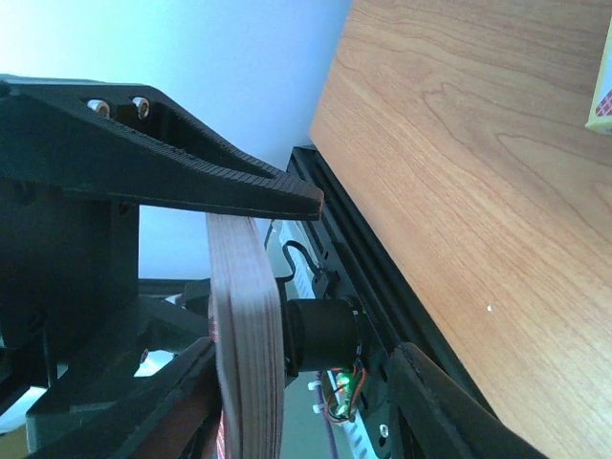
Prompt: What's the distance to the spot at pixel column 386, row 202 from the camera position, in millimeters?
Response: 320

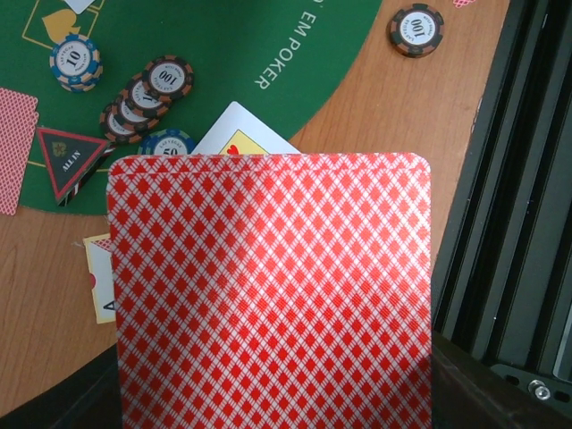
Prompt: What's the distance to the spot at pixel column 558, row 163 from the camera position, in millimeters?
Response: 259

